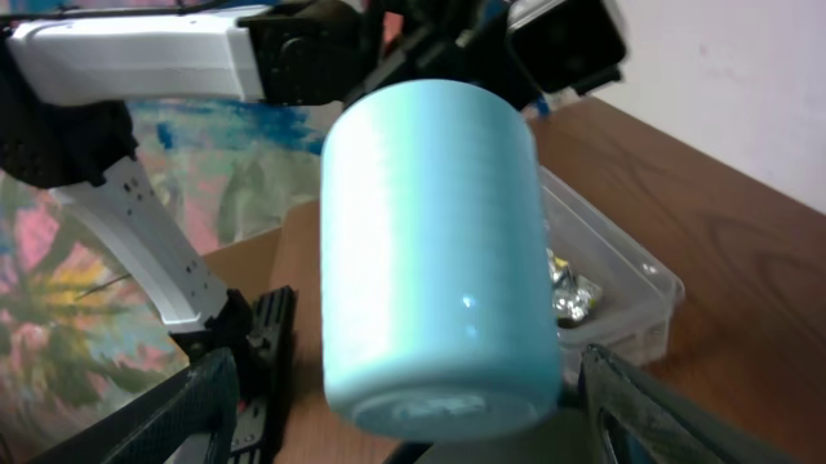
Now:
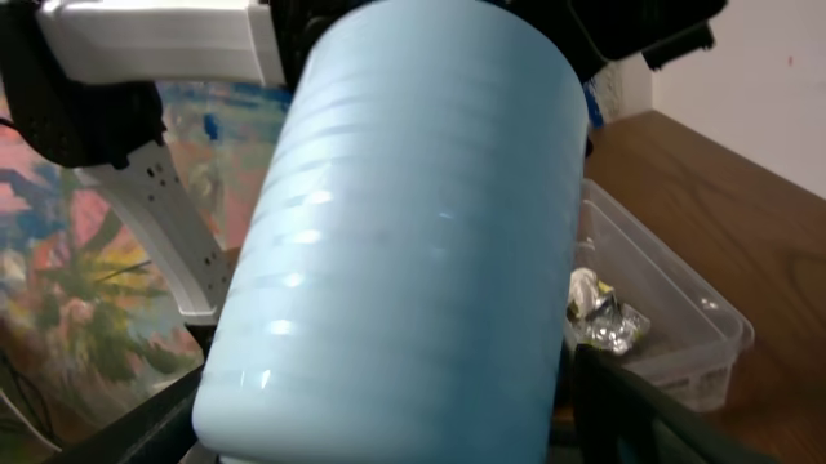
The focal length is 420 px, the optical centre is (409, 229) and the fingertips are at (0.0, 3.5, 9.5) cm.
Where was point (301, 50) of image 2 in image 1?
[278, 67]
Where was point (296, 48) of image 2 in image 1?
[273, 65]
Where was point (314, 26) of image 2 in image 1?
[290, 46]
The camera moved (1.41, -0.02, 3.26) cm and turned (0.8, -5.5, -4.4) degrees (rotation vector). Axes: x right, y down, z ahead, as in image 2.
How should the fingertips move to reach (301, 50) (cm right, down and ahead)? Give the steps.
In image 1: (278, 67)
Lens distortion: small
Corrected for the turn = (278, 67) rotated by (-0.8, 5.5, 4.4) degrees = (334, 70)
Shift in x = 334 − 301 = 33 px
Pixels from centre = 334 − 409 = -75 px
Depth = (focal length × move right − pixels from centre × move ahead) ÷ shift = (420 × 1.41 − (-75) × 3.26) ÷ 33 = (592.2 − (-244.5)) ÷ 33 = 836.7 ÷ 33 = 25.4 cm
Right of the camera = (x − centre x) × depth ÷ focal length = (301 − 409) × 25.4 ÷ 420 = -6.5 cm
Down from the camera = (y − centre y) × depth ÷ focal length = (50 − 229) × 25.4 ÷ 420 = -10.8 cm
From the fingertips = (right, down, depth) − fingertips = (-6.5, -10.8, 25.4) − (0.0, 3.5, 9.5) = (-6.5, -14.3, 15.9) cm
Between the fingers? no
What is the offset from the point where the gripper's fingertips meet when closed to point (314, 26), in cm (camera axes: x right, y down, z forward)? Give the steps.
In image 1: (290, 46)
Lens distortion: small
Corrected for the turn = (290, 46) rotated by (-0.8, 5.5, 4.4) degrees = (347, 50)
Shift in x = 347 − 314 = 33 px
Pixels from centre = 347 − 409 = -62 px
Depth = (focal length × move right − pixels from centre × move ahead) ÷ shift = (420 × 1.41 − (-62) × 3.26) ÷ 33 = (592.2 − (-202.12)) ÷ 33 = 794.32 ÷ 33 = 24.1 cm
Right of the camera ≈ -5.5 cm
Down from the camera ≈ -11.8 cm
From the fingertips = (right, down, depth) − fingertips = (-5.5, -11.8, 24.1) − (0.0, 3.5, 9.5) = (-5.5, -15.3, 14.6) cm
Between the fingers? no
